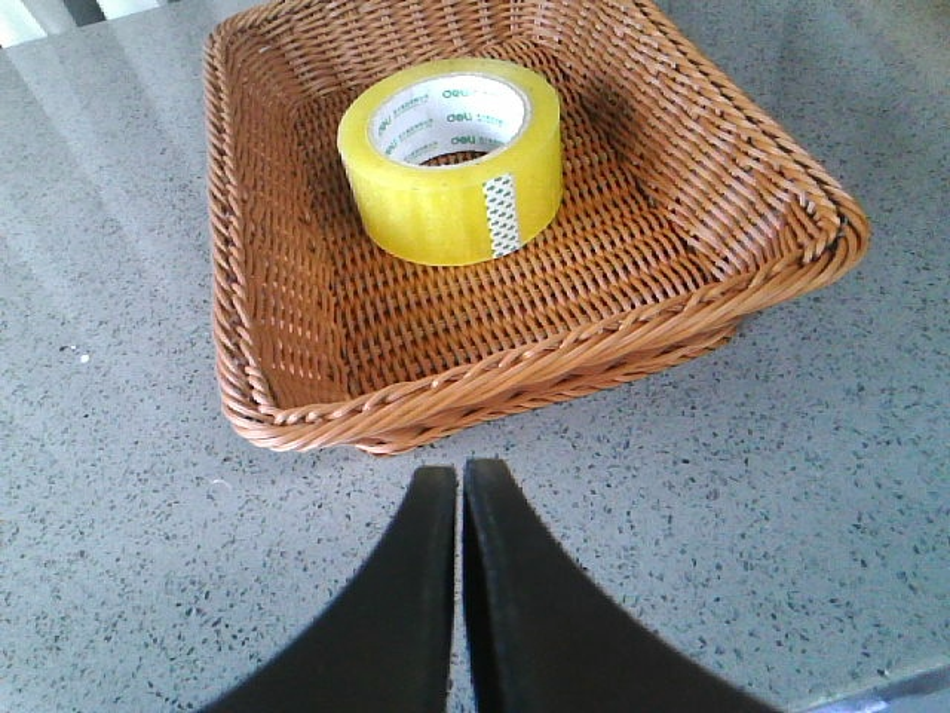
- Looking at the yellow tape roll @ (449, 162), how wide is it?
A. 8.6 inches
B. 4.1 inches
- B.
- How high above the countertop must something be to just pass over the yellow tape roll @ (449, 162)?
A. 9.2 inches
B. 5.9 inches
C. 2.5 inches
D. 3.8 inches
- C.
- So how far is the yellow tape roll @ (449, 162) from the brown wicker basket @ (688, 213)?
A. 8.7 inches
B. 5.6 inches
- B.
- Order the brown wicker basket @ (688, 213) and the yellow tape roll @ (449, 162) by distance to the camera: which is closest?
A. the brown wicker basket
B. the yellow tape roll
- A.
